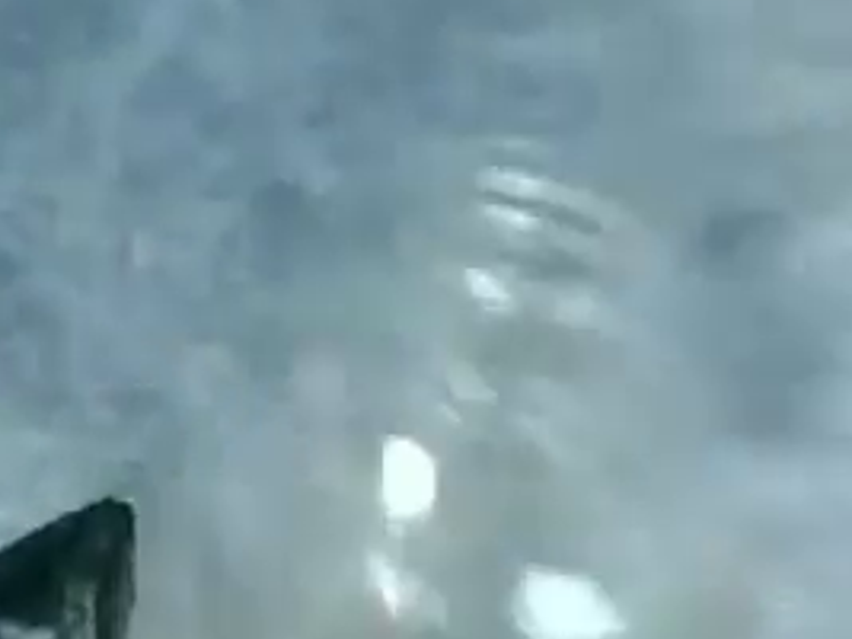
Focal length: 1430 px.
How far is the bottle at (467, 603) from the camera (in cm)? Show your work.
Actual span ≈ 5.2 cm
Opposite edges: (205, 583), (752, 626)
Span in pixels = sqrt((752 - 205)^2 + (626 - 583)^2) = 549 px
Distance from the camera = focal length * actual span / span in pixels = 1430 * 5.2 / 549 = 13.5 cm
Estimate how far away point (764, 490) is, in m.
0.130
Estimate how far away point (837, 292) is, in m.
0.121
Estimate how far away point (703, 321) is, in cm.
12.3
